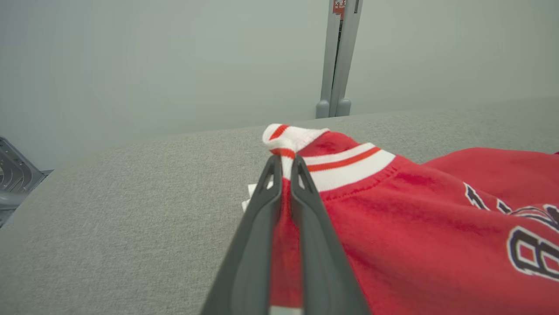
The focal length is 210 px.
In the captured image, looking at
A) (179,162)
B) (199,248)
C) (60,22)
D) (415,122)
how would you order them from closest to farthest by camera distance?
(199,248)
(179,162)
(415,122)
(60,22)

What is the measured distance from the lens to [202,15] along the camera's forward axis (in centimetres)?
46.3

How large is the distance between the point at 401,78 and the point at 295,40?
13.34 inches

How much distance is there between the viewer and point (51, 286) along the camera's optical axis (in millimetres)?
174

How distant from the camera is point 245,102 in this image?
24.24 inches

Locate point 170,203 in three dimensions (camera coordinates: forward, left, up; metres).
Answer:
(0.231, 0.119, -0.058)

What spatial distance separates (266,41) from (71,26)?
0.433m

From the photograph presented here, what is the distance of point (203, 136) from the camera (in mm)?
329

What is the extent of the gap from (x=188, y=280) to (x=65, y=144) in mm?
758

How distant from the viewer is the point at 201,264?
0.593 ft

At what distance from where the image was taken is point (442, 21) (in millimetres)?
521

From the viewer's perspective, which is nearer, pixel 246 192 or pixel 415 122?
pixel 246 192

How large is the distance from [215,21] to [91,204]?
43.0 cm

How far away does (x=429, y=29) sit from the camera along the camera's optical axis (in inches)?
20.97

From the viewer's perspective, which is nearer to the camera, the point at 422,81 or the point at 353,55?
the point at 353,55

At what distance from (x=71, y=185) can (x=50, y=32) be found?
1.397 ft

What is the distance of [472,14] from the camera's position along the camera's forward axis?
20.27 inches

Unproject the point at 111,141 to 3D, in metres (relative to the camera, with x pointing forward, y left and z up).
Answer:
(0.647, 0.519, 0.026)

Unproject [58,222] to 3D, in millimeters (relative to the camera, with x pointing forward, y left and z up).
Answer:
(224, 244, -80)

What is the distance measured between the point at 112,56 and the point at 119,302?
21.63 inches

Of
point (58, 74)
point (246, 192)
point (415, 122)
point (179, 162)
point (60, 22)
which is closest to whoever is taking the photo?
point (246, 192)

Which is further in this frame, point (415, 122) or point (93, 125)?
point (93, 125)

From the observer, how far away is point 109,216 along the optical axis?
224 mm
